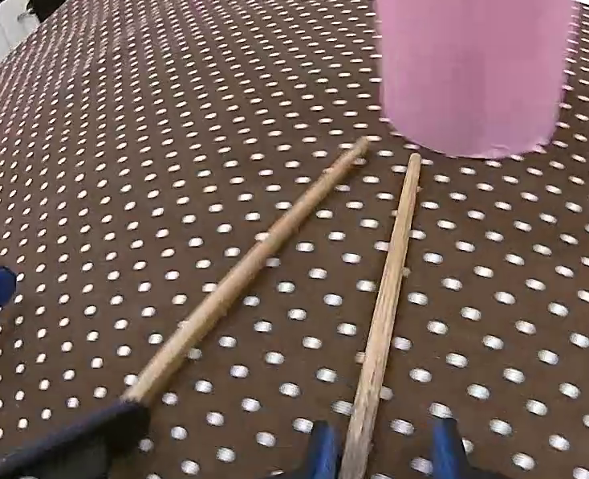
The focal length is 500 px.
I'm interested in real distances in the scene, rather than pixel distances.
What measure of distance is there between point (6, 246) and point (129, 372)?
0.115m

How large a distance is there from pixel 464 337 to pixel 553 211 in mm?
65

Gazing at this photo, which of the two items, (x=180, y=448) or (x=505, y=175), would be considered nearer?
(x=180, y=448)

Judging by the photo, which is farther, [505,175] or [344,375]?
[505,175]

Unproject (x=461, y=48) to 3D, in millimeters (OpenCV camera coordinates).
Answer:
(56, -69, 159)

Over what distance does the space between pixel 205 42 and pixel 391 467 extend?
0.932 ft

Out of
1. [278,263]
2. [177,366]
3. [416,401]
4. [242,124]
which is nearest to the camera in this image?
[416,401]

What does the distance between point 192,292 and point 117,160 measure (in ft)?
0.334

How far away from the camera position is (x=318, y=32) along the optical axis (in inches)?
11.43

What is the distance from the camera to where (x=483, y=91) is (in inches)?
6.65

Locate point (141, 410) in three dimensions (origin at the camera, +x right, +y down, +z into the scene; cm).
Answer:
(-4.6, 4.8, 13.4)

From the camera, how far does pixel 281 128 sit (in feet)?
0.734

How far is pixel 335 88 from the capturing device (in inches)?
9.49

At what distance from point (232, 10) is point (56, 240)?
22.5 cm

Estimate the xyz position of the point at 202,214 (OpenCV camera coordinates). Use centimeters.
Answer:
(-3.7, -1.0, 19.5)

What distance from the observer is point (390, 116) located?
0.690 ft

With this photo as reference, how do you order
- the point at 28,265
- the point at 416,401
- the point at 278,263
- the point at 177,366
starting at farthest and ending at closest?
the point at 28,265
the point at 278,263
the point at 177,366
the point at 416,401

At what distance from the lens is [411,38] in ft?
0.559

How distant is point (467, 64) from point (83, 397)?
17.6 centimetres

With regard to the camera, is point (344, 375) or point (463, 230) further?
point (463, 230)

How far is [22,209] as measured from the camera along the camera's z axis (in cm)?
23.2

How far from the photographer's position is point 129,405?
0.433 feet

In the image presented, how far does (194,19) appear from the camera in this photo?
34.8cm
